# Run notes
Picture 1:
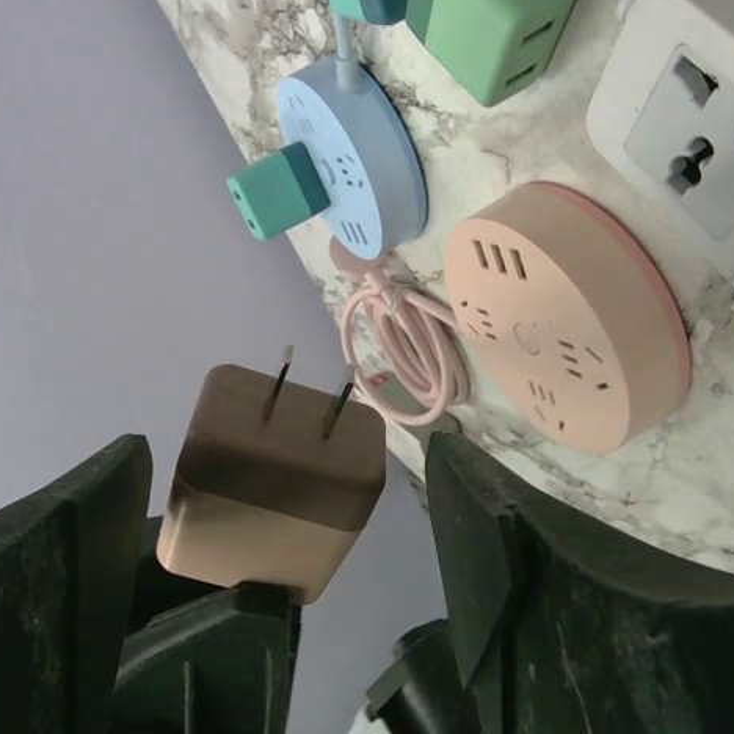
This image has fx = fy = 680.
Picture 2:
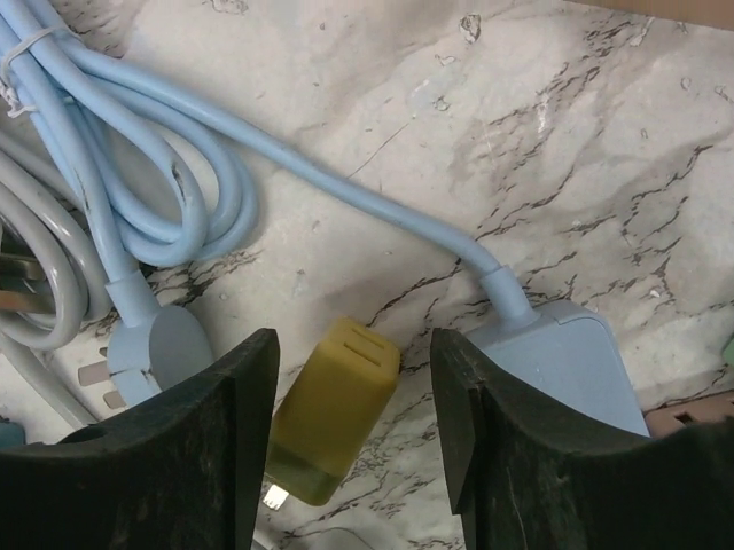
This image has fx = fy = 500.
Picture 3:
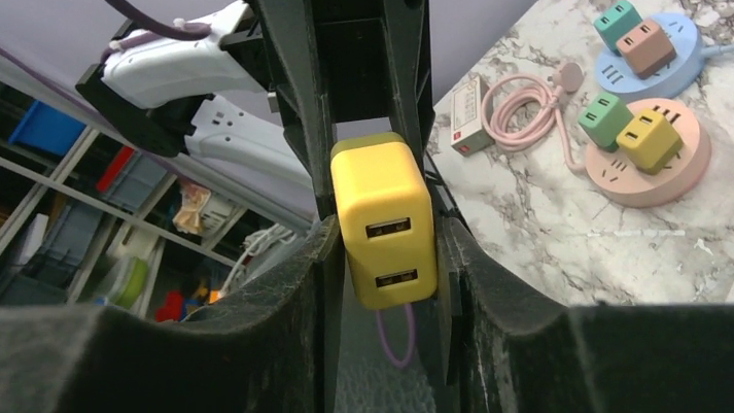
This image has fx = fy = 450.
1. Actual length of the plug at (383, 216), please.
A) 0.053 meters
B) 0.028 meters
A
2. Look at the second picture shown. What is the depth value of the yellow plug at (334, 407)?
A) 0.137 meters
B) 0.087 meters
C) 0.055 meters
A
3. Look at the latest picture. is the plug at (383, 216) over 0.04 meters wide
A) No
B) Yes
A
